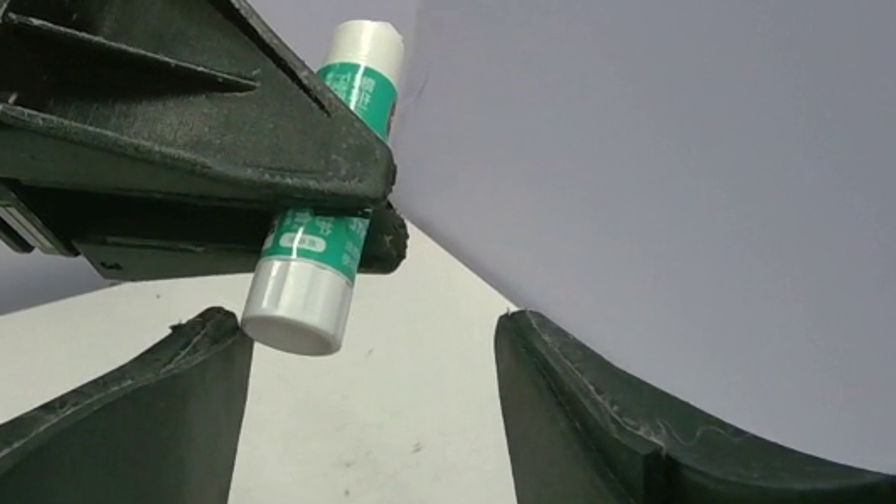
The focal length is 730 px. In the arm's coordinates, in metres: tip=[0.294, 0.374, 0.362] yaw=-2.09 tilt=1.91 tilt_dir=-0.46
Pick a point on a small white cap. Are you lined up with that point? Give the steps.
Small white cap: pixel (298, 299)
Going straight down, the gripper lands at: (370, 327)
Gap right in the picture ≈ -0.015 m
Gap up in the picture ≈ -0.012 m, after correcting for the viewing angle (in raw pixels, the point is above the landing spot)
Picture right, in the arm's axes = (cos(yaw), sin(yaw)) = (cos(-2.09), sin(-2.09)) = (-0.496, -0.868)
Picture up, in the arm's axes = (-sin(yaw), cos(yaw)) = (0.868, -0.496)
Move = gap right × picture right + gap up × picture up = -0.015 × (-0.496, -0.868) + (-0.012) × (0.868, -0.496) = (-0.003, 0.019) m
Goal = tip + move = (0.294, 0.374) + (-0.003, 0.019) = (0.291, 0.393) m
Length of the move = √((-0.003)² + 0.019²) = 0.019 m
Lined up (within 0.02 m)? 0.019 < 0.02, so yes
